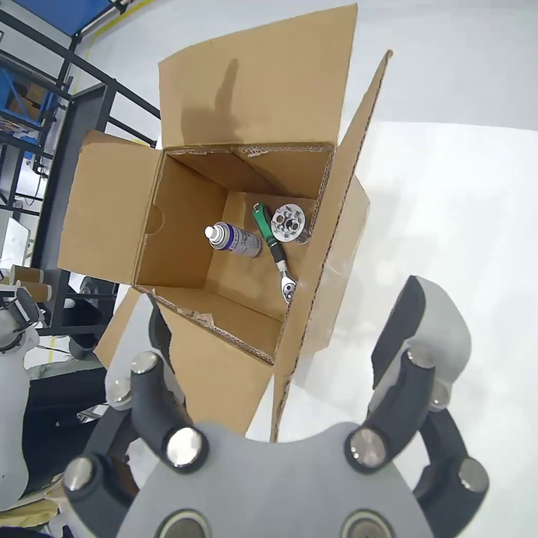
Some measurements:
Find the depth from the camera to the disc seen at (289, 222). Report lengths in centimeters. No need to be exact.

I'd say 38 centimeters.

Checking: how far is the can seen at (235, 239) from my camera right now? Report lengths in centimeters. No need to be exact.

About 40 centimeters from the camera.

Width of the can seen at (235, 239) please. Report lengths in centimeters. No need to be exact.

Approximately 4 centimeters.

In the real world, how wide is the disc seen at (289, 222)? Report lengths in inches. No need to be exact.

I'd say 2 inches.

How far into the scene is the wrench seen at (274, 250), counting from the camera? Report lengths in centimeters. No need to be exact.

42 centimeters, roughly.

